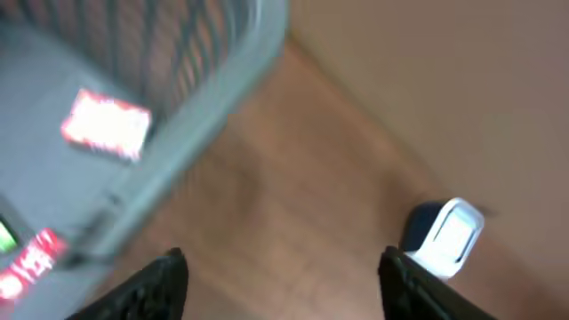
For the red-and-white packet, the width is 8 centimeters.
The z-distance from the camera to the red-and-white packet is 32 centimeters.
